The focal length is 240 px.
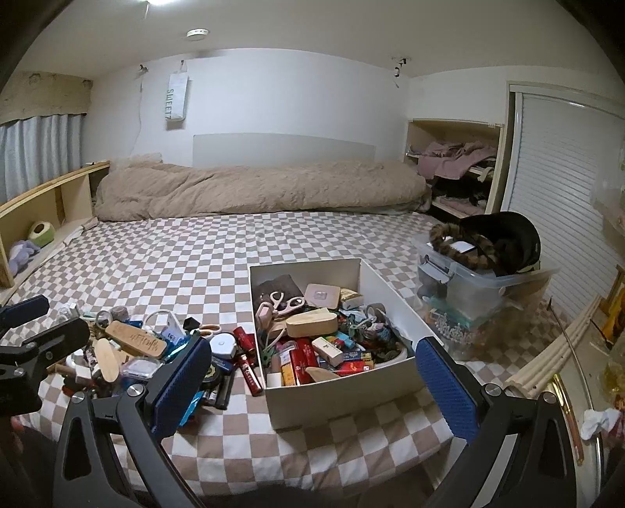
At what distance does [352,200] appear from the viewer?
3.843 feet

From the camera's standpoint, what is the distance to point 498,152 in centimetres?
76.4

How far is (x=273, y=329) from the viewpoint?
414 mm

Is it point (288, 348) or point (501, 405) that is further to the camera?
point (288, 348)

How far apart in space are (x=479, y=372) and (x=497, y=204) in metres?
0.88

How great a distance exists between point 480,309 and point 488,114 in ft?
3.38

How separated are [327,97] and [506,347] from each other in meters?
1.50

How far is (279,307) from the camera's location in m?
0.46

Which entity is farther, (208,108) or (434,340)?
(208,108)

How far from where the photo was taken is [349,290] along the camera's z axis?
56.7 cm

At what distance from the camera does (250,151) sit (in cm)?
126.6

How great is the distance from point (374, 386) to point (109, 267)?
2.803 ft

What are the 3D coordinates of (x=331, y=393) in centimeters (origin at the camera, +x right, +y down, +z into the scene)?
(2.0, 15.3, 27.0)

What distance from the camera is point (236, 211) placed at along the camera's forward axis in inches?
43.42

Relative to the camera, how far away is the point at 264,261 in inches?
29.34

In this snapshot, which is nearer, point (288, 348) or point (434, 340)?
point (434, 340)

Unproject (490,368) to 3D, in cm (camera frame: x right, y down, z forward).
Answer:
(36.1, 20.4, 36.9)

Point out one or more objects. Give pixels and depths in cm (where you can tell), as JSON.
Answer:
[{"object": "box", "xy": [336, 395], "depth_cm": 27.6}, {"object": "clear plastic bin", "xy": [481, 289]}, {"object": "wooden oval case", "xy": [313, 321], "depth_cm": 38.4}]
